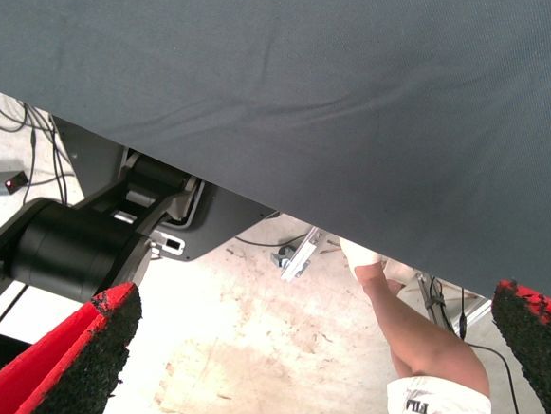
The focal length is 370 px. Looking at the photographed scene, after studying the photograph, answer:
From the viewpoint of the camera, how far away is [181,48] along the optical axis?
0.216 m

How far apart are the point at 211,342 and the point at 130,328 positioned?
72.68 inches

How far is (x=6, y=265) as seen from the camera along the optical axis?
48.8 cm

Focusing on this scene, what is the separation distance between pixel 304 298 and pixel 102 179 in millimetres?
983

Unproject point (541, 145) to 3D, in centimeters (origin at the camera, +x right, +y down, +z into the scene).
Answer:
(17.2, -3.9, 22.6)

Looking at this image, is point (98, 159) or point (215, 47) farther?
point (98, 159)

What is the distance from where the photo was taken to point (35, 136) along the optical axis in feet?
4.212

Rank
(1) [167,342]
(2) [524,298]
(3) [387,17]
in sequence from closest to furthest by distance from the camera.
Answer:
(2) [524,298] < (3) [387,17] < (1) [167,342]

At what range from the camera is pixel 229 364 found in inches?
74.23

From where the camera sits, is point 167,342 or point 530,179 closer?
point 530,179

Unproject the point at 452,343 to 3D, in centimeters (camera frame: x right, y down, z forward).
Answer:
(42.0, 32.2, 85.3)

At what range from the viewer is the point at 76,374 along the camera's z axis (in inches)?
2.77

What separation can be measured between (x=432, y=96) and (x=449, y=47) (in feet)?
0.093

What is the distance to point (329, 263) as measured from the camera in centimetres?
148.6

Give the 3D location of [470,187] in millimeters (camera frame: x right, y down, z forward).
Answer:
(135, -13, 246)

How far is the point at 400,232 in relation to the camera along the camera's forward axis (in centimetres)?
27.0

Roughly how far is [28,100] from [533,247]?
0.371m

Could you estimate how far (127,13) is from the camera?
20.8 centimetres

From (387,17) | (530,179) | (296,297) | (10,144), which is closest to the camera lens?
(387,17)

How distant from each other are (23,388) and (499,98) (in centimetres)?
25.3

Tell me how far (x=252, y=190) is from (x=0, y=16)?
18.3cm

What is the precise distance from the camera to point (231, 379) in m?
1.955

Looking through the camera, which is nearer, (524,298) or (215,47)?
(524,298)
